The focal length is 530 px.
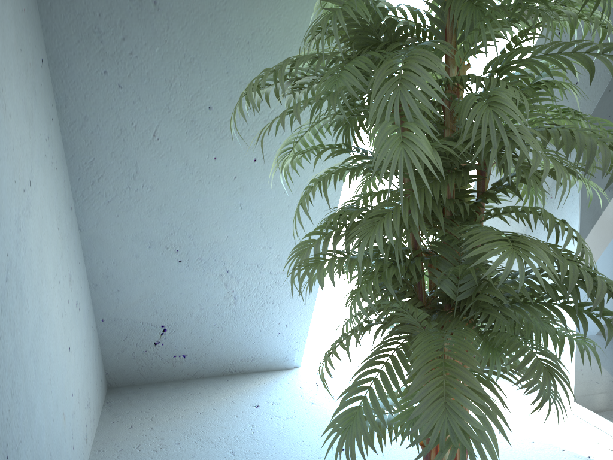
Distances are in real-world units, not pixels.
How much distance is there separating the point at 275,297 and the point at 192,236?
2.06 ft

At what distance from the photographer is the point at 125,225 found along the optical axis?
224 centimetres

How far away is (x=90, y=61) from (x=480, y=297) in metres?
1.43

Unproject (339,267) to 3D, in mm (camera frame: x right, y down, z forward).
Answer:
(72, 83, 1173)

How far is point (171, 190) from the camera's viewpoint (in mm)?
2177

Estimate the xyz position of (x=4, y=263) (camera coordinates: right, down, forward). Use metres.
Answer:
(-0.67, 0.07, 1.18)

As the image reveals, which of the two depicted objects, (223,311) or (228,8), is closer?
(228,8)

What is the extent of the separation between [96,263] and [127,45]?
102cm

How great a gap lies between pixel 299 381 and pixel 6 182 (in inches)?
85.4

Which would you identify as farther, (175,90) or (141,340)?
(141,340)

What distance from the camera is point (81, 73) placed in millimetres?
1780

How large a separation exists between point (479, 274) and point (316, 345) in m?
2.41

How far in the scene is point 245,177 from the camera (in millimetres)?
2215

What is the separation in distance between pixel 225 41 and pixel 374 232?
3.35ft

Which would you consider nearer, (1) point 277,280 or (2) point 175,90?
(2) point 175,90

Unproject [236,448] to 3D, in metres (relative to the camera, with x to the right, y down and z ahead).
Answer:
(-0.30, 0.94, 2.29)

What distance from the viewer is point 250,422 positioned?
2534 millimetres

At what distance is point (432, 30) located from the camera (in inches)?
50.5

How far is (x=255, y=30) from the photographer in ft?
5.93

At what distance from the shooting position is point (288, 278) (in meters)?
2.70

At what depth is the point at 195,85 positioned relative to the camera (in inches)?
74.5

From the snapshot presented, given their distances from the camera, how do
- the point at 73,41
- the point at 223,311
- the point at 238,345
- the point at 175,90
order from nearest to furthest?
the point at 73,41 → the point at 175,90 → the point at 223,311 → the point at 238,345

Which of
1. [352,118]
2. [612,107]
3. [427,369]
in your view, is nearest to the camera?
[427,369]
